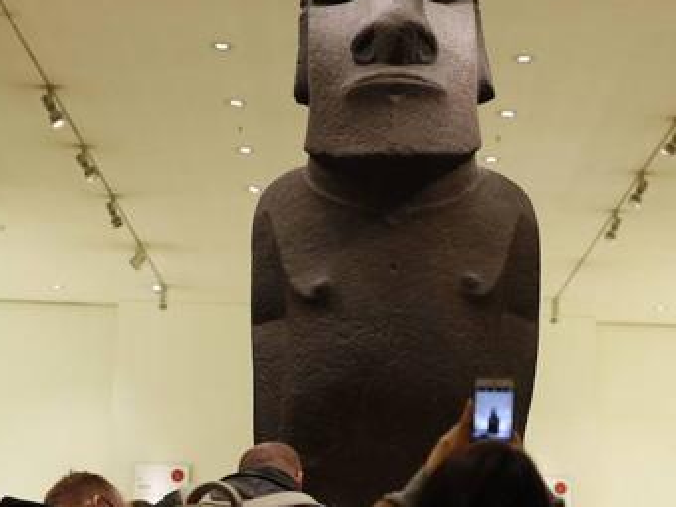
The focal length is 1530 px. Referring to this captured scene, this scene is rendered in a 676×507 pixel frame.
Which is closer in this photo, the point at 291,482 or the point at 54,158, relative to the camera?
the point at 291,482

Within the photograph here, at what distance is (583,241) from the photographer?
614 inches

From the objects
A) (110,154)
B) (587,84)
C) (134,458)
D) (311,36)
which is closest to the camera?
(311,36)

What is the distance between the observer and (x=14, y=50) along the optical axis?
1094cm

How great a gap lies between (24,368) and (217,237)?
4802 millimetres

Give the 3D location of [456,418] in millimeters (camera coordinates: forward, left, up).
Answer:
(4938, -381, -533)

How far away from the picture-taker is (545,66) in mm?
10805

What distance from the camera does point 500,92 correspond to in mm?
11385

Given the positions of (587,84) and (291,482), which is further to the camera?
(587,84)

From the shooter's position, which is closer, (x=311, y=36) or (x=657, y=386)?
(x=311, y=36)

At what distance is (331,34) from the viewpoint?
17.0 ft

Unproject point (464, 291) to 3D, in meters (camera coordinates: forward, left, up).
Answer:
(5.04, -0.42, -0.12)

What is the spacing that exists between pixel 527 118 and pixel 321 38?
694 centimetres

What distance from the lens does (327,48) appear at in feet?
16.9

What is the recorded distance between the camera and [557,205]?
563 inches

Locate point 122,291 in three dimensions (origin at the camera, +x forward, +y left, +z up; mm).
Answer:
(18957, 2629, -462)

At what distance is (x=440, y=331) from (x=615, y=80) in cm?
647

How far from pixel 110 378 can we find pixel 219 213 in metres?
5.29

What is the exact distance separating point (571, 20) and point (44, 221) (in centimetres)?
739

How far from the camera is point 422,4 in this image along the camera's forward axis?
5161 millimetres

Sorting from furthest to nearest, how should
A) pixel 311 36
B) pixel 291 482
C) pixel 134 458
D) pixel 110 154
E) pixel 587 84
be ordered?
pixel 134 458 → pixel 110 154 → pixel 587 84 → pixel 311 36 → pixel 291 482

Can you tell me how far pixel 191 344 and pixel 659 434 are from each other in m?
6.12

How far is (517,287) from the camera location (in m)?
5.17
